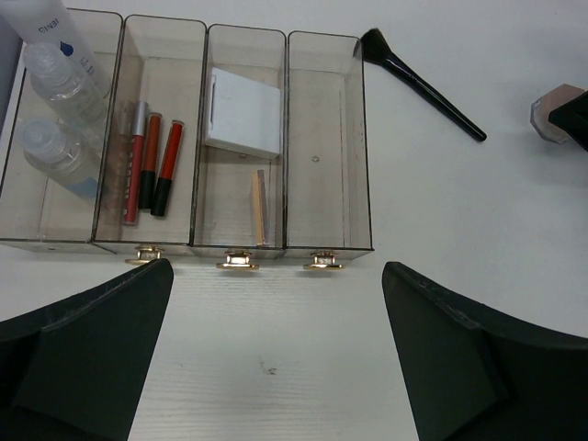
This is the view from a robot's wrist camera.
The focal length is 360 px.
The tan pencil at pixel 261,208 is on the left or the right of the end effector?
left
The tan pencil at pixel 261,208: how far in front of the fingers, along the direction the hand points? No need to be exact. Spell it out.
thirteen centimetres
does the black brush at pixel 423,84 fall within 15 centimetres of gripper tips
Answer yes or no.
no
